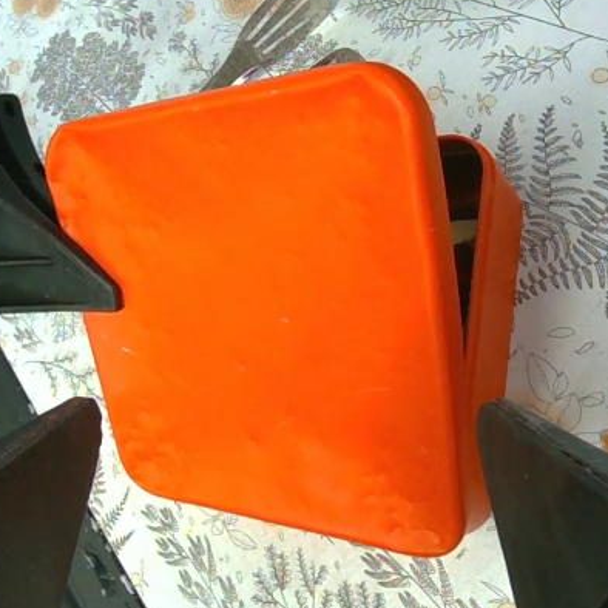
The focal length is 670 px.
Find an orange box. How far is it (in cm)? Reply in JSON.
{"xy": [250, 199], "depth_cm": 24.9}
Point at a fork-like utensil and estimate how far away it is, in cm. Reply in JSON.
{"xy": [292, 10], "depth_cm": 45.1}
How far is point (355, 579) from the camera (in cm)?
34.9
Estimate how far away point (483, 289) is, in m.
0.285
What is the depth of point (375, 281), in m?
0.232
